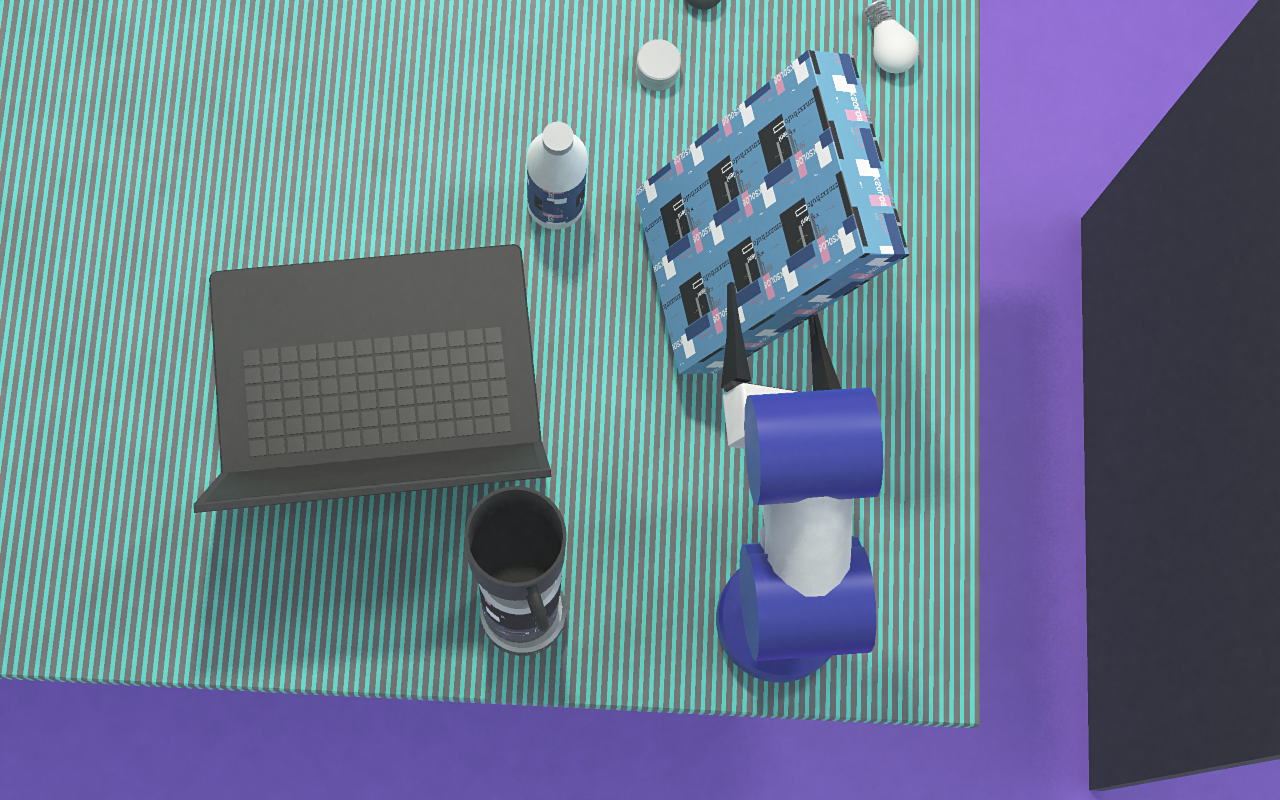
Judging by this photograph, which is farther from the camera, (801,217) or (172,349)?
(172,349)

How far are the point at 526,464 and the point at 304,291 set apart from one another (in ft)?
1.143

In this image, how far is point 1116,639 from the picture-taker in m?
2.524

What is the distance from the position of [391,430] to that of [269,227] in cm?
25.8

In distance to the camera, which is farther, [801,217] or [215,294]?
[215,294]

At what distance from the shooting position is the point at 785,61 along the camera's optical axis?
6.783 feet

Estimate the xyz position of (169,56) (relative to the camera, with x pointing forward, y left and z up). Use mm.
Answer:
(2029, 502, 367)

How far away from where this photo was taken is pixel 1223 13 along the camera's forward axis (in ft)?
9.576

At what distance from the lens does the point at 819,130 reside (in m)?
1.726

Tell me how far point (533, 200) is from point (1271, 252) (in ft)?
2.614

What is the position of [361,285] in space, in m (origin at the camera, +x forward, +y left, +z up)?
(1.964, 0.288, 0.118)

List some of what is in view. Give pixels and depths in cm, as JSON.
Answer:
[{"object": "laptop", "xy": [373, 377], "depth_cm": 194.0}, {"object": "mug", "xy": [516, 546], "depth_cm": 165.5}]

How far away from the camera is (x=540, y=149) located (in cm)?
186.0

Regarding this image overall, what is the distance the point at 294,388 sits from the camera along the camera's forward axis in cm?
193.2

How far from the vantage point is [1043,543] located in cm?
269.3

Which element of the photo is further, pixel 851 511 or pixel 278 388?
pixel 278 388

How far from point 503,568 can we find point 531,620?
72mm

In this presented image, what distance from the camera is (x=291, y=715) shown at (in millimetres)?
2575
